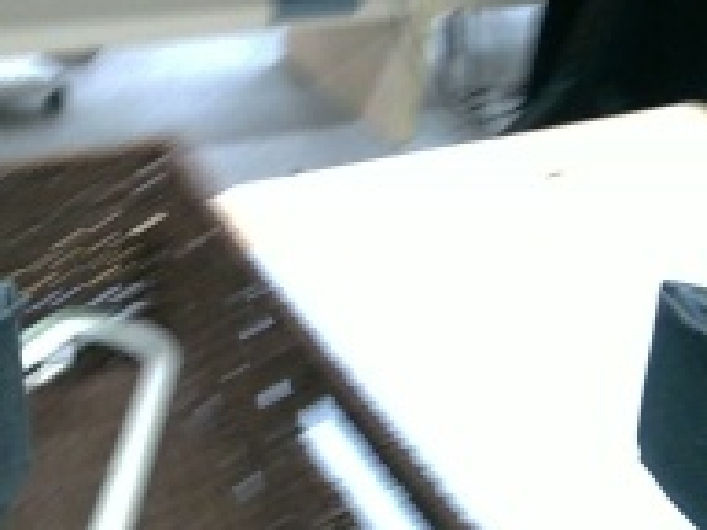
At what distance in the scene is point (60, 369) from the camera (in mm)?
376

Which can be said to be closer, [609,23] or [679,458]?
[679,458]

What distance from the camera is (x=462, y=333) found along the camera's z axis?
466mm

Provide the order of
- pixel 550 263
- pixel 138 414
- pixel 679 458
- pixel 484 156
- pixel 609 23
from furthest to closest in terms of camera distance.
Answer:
1. pixel 609 23
2. pixel 484 156
3. pixel 550 263
4. pixel 138 414
5. pixel 679 458

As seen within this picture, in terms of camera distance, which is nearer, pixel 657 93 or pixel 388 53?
pixel 657 93

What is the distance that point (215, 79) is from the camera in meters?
2.163

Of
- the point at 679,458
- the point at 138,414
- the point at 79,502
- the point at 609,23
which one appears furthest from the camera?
the point at 609,23

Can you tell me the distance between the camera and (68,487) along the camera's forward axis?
326 millimetres

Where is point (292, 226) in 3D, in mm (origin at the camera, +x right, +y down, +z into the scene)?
(-44, -27, 559)

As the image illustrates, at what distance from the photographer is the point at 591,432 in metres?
0.416

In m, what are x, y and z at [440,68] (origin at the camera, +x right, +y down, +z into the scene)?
(0.212, -0.501, 2.090)

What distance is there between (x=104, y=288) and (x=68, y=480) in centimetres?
9.3

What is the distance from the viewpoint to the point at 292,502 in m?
0.296

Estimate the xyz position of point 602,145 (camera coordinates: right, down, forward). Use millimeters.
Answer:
(214, -105, 736)

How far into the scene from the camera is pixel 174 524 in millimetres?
322

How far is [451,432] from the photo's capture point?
15.75 inches

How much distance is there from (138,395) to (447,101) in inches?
72.31

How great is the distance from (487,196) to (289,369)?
35.0 cm

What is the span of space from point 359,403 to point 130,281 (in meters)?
0.184

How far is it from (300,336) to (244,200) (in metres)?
0.326

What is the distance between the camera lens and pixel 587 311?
0.499m

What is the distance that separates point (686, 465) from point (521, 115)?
171.2cm

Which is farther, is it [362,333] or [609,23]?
[609,23]
